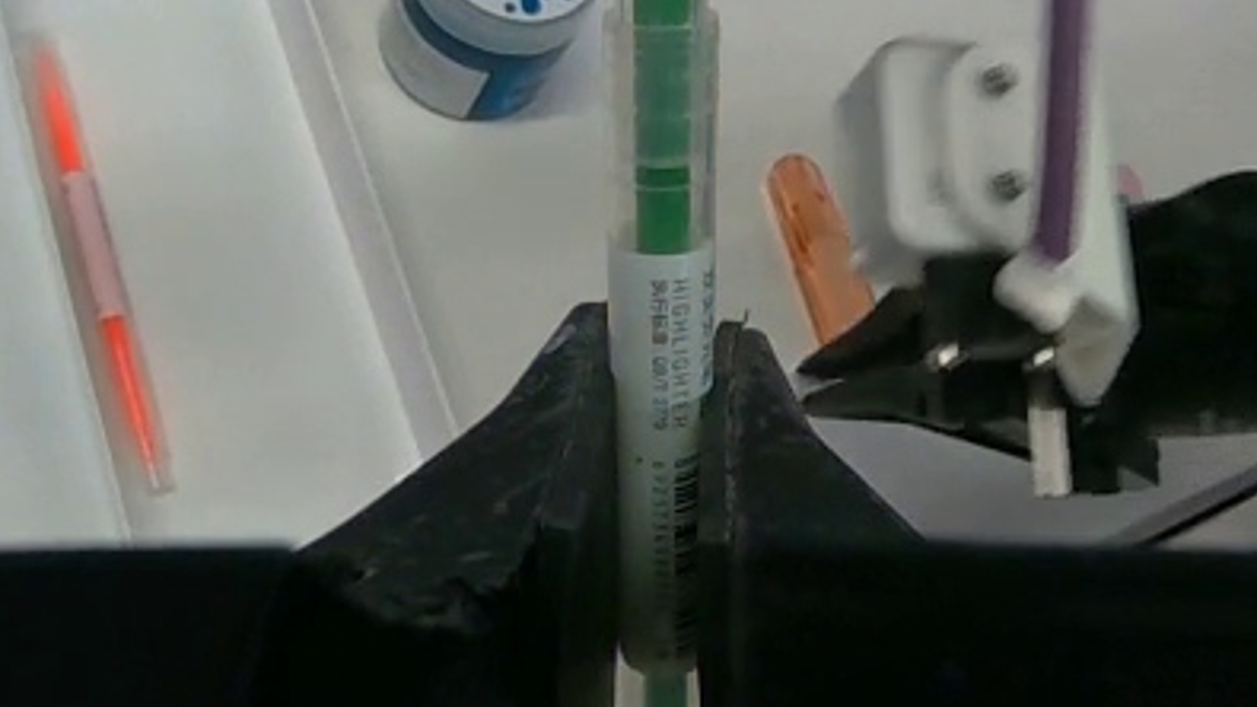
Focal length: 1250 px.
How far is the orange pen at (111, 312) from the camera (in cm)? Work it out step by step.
Actual size ≈ 14.8 cm
Opposite edges: (40, 45), (160, 491)
Apparent size = sqrt((160 - 40)^2 + (491 - 45)^2) = 462 px
Distance = focal length * actual size / apparent size = 1250 * 14.8 / 462 = 40.0 cm
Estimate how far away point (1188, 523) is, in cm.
51.9
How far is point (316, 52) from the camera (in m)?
0.414
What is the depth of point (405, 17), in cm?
42.0
